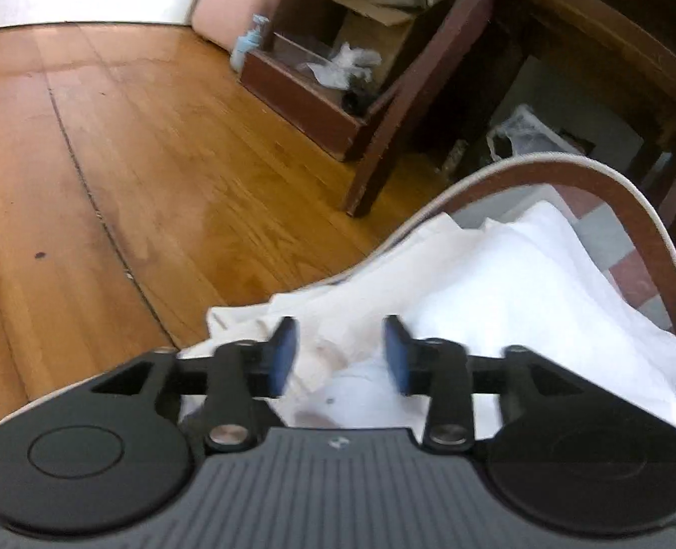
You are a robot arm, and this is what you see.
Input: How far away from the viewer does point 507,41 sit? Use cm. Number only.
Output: 61.0
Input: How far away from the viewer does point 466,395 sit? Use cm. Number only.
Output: 7.9
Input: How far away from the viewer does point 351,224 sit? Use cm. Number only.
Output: 55.1
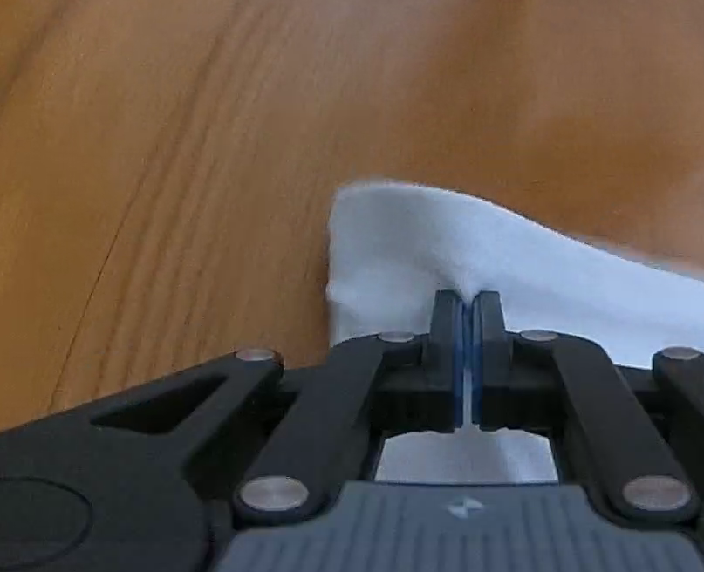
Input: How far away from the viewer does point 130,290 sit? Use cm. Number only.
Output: 17.2
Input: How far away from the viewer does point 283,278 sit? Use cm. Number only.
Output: 18.4
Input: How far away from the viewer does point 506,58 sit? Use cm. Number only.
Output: 24.9
